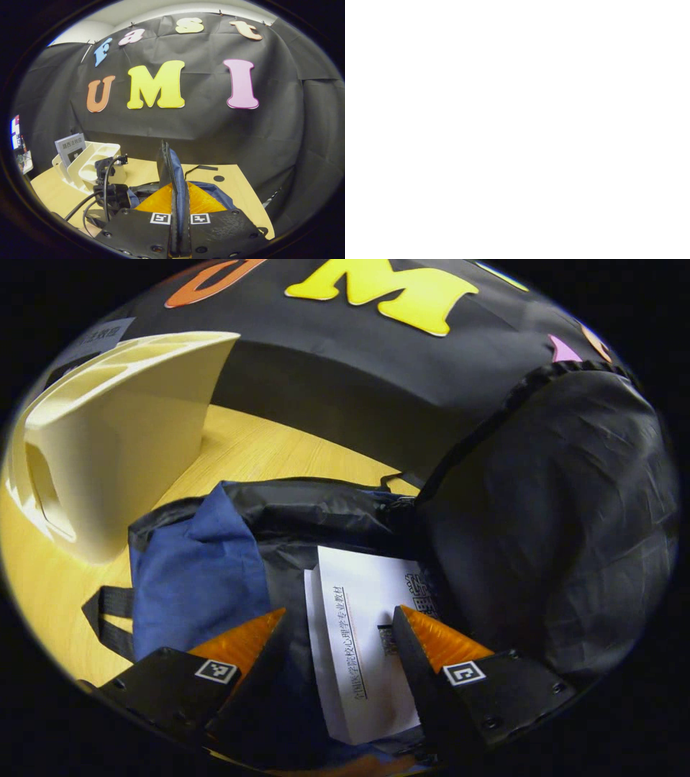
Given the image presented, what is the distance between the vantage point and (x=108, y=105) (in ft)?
2.378

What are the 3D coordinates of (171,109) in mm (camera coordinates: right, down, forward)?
(-5, -117, 607)

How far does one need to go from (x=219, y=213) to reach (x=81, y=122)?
3.689 ft

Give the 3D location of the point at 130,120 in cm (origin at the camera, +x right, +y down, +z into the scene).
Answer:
(-25.3, -6.8, 68.6)

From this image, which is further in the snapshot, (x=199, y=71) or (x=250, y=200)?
(x=199, y=71)

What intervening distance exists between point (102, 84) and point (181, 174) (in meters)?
0.919

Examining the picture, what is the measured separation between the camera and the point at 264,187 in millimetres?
498

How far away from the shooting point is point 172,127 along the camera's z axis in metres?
0.615

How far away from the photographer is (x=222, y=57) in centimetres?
48.6

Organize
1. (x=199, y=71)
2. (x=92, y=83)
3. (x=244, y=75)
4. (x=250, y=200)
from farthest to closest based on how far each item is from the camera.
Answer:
(x=92, y=83), (x=199, y=71), (x=244, y=75), (x=250, y=200)

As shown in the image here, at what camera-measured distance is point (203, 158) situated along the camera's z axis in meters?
0.624

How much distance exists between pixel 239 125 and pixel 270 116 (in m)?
0.191

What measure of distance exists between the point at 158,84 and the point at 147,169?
0.530m

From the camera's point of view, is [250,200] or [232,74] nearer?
[250,200]

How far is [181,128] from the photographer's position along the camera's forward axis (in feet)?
1.974

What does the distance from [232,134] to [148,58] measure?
27.90 inches

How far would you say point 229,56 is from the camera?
470 millimetres

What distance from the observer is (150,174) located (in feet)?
1.836

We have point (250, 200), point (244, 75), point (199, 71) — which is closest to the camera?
point (250, 200)

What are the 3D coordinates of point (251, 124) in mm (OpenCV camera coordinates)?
(395, -36, 498)

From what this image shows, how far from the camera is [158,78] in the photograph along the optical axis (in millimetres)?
606

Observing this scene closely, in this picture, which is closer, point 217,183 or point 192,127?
point 217,183

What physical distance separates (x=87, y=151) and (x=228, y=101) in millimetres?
687
